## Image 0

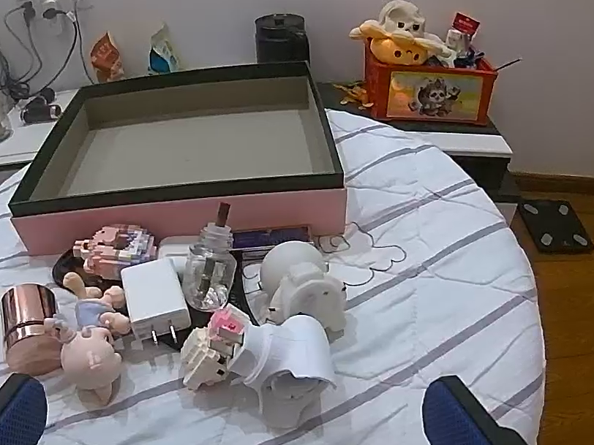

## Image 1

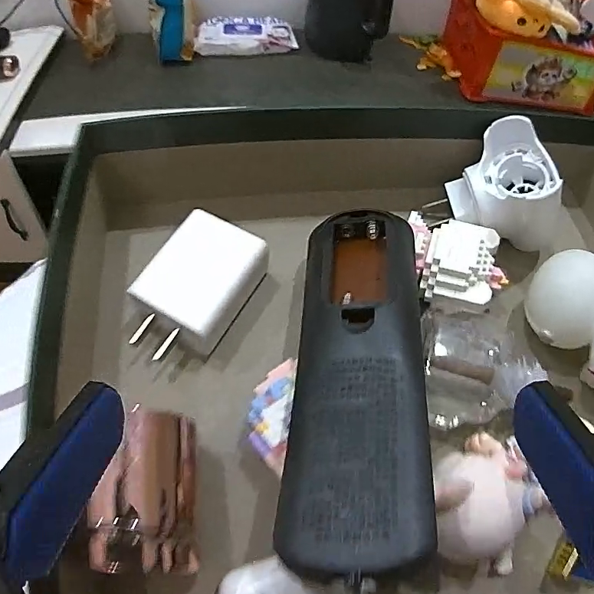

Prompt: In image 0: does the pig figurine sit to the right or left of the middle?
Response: left

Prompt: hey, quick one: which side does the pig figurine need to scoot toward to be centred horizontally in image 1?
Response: left

